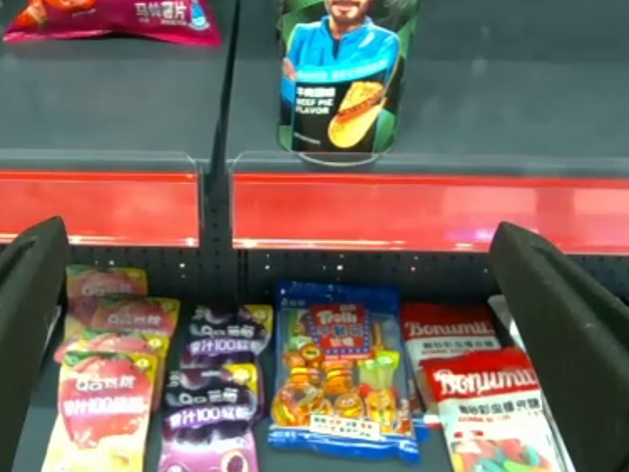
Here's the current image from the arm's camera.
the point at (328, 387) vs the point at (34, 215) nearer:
point at (34, 215)
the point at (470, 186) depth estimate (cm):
29.0
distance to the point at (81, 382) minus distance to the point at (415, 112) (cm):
24.5
